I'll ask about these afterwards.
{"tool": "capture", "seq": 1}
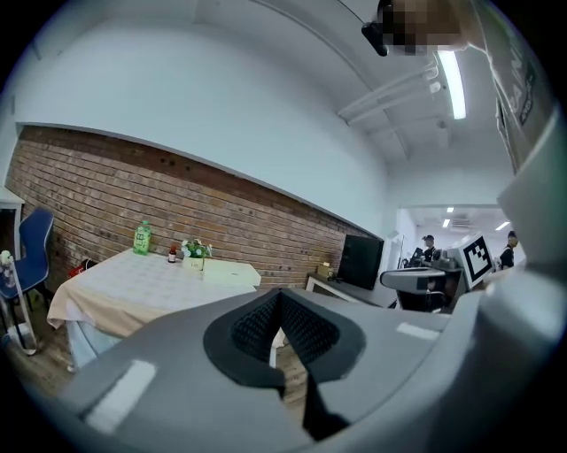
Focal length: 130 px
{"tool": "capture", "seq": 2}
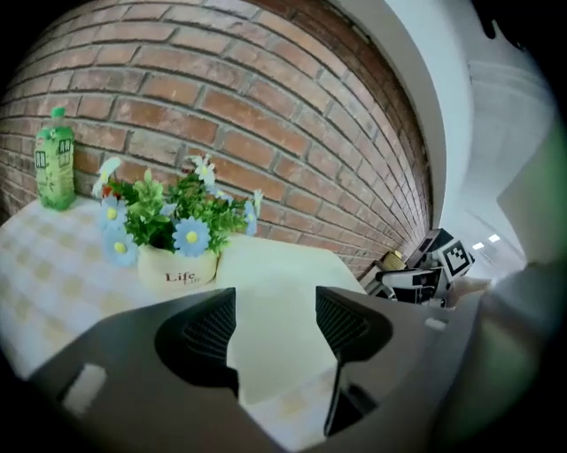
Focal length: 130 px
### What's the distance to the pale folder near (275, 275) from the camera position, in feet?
0.7 feet.

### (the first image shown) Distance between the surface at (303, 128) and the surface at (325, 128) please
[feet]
1.3 feet.

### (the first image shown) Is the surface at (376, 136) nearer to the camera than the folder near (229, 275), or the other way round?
The folder near (229, 275).

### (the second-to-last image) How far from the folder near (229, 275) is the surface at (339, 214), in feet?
4.2 feet.

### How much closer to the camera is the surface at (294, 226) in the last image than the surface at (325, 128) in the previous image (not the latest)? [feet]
3.0 feet.

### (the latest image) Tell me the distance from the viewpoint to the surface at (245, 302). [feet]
0.5 feet.

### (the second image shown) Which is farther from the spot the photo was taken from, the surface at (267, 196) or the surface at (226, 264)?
The surface at (267, 196).

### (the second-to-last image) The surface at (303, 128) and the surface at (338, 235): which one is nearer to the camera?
The surface at (303, 128).

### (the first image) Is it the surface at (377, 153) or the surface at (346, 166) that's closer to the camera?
The surface at (346, 166).

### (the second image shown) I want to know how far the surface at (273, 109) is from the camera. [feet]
0.7 feet.

